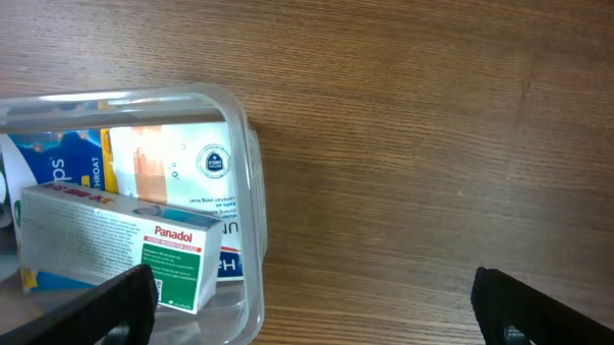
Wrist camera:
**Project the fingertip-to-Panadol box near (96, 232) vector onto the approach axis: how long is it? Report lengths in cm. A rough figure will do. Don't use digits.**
eight centimetres

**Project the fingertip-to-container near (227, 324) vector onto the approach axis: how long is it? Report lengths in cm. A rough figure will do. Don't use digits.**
five centimetres

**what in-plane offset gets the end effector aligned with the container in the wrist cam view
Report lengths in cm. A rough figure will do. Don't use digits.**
five centimetres to the left; eight centimetres down

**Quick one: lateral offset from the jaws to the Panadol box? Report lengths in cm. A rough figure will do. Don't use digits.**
thirteen centimetres to the left

